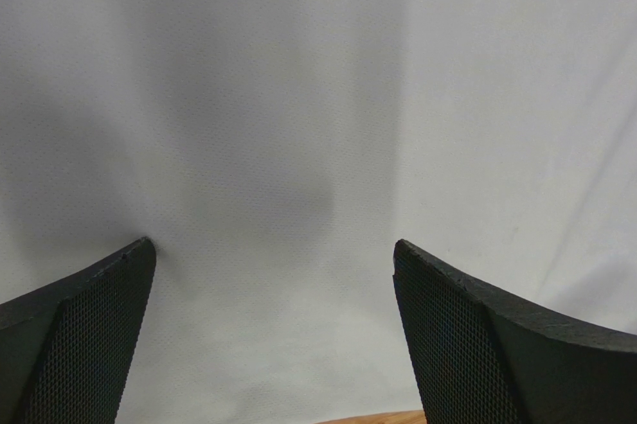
The gap from the gripper tips to the fabric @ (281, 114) is around 0.050 metres.
